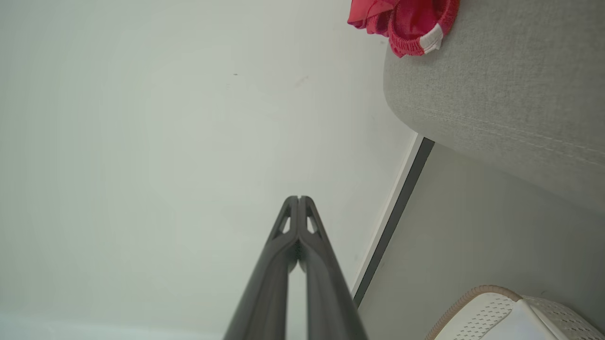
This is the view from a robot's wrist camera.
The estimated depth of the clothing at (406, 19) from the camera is 8.7 inches.
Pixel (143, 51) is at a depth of 20.5 inches.
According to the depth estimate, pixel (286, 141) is 25.4 inches from the camera.
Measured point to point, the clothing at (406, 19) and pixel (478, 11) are 2.6 inches apart.
